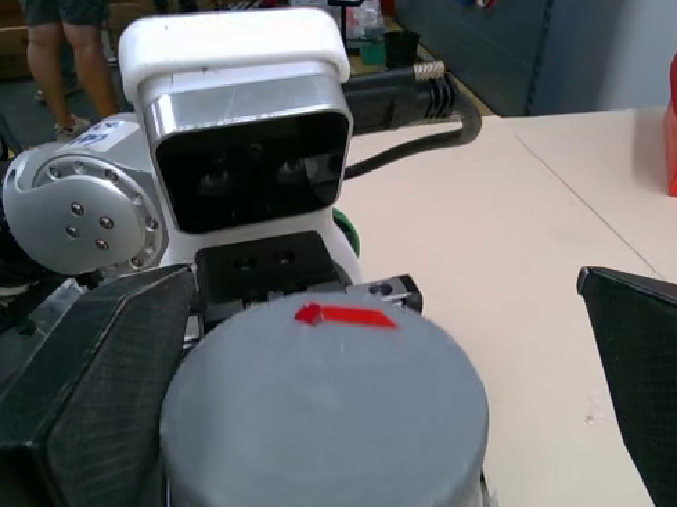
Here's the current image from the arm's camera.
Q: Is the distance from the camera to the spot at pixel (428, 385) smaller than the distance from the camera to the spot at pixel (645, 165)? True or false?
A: True.
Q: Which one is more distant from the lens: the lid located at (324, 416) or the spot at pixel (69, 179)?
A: The spot at pixel (69, 179).
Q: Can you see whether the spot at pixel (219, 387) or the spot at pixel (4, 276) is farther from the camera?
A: The spot at pixel (4, 276).
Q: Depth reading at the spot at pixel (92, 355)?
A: Approximately 6.2 centimeters.
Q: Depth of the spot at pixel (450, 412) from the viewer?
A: Approximately 7.4 centimeters.
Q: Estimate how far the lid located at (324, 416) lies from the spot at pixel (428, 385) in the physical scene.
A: Approximately 1.6 centimeters.
